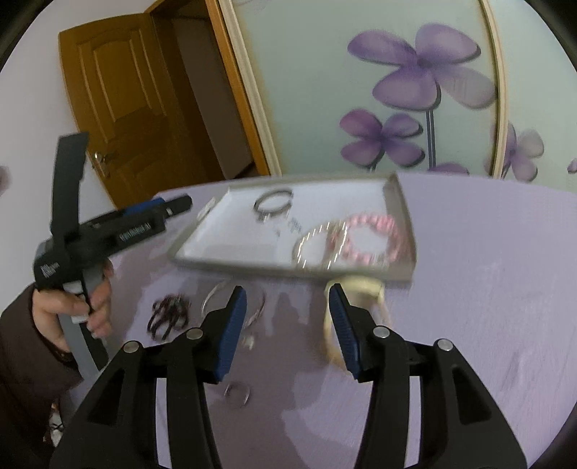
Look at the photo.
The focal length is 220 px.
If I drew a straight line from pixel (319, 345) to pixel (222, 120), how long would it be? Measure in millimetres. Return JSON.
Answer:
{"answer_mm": 2364}
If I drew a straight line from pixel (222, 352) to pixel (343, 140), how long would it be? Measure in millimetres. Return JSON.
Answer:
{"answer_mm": 714}
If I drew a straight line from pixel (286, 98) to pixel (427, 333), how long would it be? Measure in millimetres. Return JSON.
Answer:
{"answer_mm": 713}
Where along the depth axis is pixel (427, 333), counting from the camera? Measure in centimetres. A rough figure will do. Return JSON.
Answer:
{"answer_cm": 14}
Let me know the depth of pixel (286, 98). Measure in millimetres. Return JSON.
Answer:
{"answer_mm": 619}
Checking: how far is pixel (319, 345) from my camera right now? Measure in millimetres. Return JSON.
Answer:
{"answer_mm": 167}
